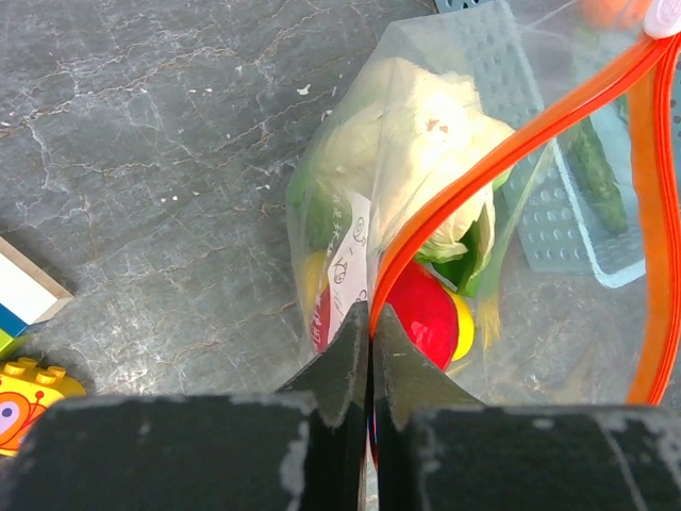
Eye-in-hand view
Please report the distance between the lens and the spot at pixel (572, 361). In cm, please. Format: JSON
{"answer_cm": 38.7}

What is the direct line distance between the spot at pixel (182, 212) and the spot at pixel (388, 385)? In cm, please. Format: JSON
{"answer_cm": 26.1}

please estimate depth for the spot at pixel (235, 119)
In cm, please. Format: JSON
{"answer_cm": 32.3}

Range to the spot at pixel (168, 118)? In cm, please. Format: JSON
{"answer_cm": 31.2}

Which is further off, the spot at pixel (388, 385) or the spot at pixel (193, 225)? Format: JSON
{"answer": "spot at pixel (193, 225)"}

Checking: how far is the spot at pixel (193, 225) from the spot at pixel (572, 361)? In cm, please. Format: JSON
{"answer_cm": 33.0}

What distance is the spot at pixel (182, 212) from the camera at? In cm, please. Format: JSON
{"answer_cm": 31.3}

